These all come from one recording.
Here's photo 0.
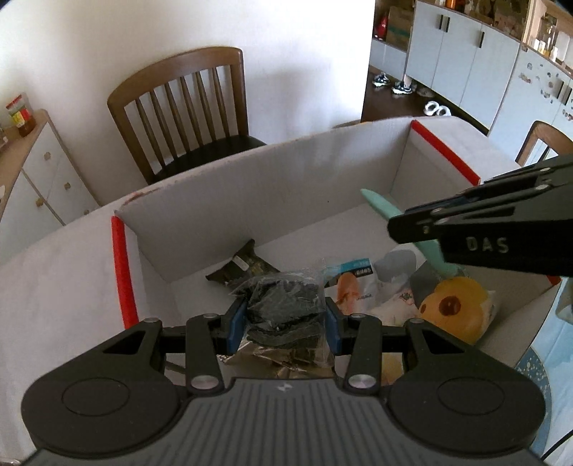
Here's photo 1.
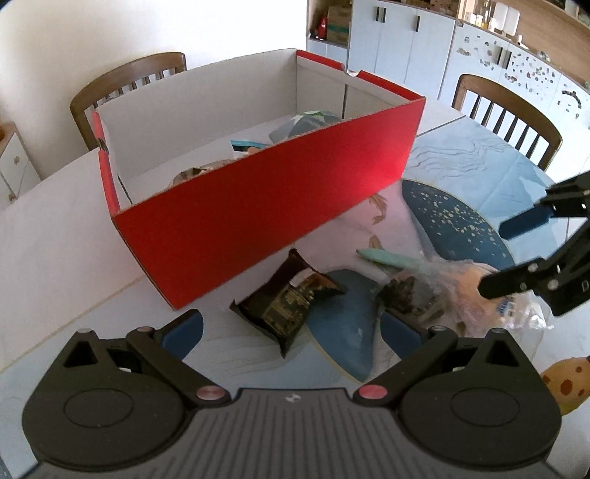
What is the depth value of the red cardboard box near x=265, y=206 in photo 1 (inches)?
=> 7.3
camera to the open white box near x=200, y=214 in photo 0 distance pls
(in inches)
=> 8.1
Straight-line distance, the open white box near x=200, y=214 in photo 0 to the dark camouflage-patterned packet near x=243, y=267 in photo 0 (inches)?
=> 2.2
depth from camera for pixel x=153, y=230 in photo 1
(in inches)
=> 5.4
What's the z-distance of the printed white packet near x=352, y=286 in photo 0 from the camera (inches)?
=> 9.0
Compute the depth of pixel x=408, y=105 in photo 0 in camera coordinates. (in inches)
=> 78.5
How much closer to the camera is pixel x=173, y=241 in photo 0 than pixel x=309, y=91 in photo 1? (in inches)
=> 5.5
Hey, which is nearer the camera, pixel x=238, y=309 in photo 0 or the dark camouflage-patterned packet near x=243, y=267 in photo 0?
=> pixel x=238, y=309 in photo 0
